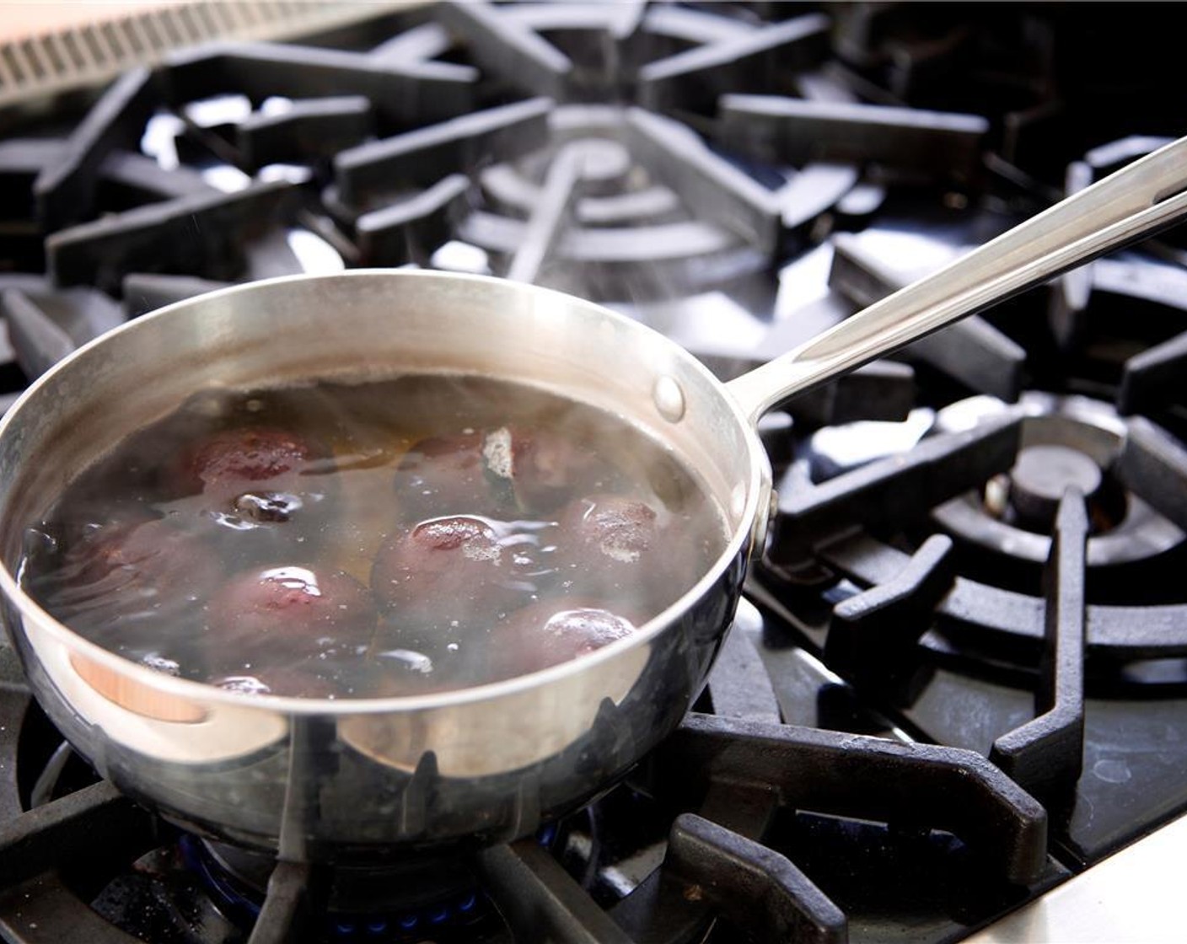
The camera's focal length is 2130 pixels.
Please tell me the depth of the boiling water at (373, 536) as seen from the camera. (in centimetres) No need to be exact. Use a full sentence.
The camera sees the boiling water at (373, 536) at a depth of 64 centimetres.
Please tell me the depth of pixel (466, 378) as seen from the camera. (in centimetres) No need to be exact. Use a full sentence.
The camera sees pixel (466, 378) at a depth of 71 centimetres.
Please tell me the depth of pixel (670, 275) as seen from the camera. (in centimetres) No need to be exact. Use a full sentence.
The camera sees pixel (670, 275) at a depth of 85 centimetres.
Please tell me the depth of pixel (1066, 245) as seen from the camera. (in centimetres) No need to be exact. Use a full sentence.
The camera sees pixel (1066, 245) at a depth of 66 centimetres.
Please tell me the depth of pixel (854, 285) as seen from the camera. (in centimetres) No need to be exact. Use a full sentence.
The camera sees pixel (854, 285) at a depth of 83 centimetres.
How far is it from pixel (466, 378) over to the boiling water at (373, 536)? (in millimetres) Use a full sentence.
Pixel (466, 378) and the boiling water at (373, 536) are 91 millimetres apart.
